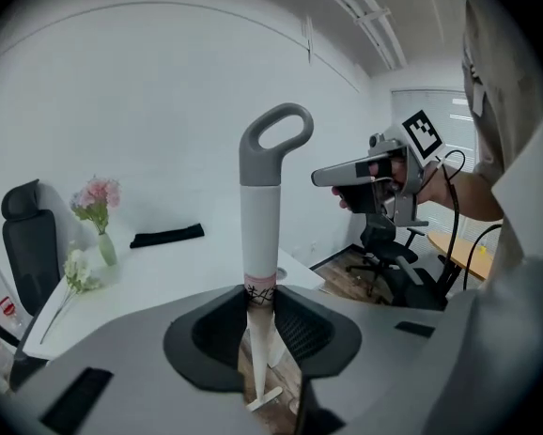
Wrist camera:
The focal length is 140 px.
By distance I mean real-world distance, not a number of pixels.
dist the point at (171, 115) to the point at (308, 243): 146 cm
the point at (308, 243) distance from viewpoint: 141 cm
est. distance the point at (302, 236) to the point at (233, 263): 93 cm
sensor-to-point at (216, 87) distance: 55 cm
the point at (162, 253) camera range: 49 cm
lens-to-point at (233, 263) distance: 50 cm
